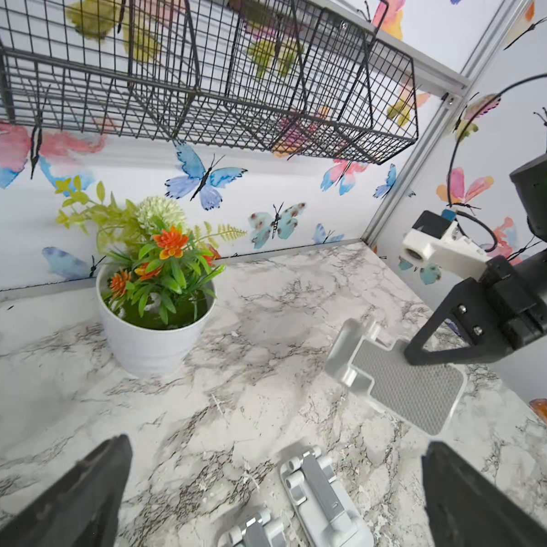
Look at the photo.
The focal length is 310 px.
**How far is the grey-padded plate at (x=420, y=392) beyond where the jaws currently end, along the gripper axis? Report lengths in inches. Roughly is fine. Number only.**
5

**How far does the TCP still need to travel forward to reach the level of the plant pot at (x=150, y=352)? Report lengths in inches. Roughly is fine. Number only.**
8

**How much left-right adjustment before the fingers are lined up with the grey-padded plate at (x=420, y=392)? Report lengths in inches. Roughly is fine. Number only. Use signs: + is right.**
5

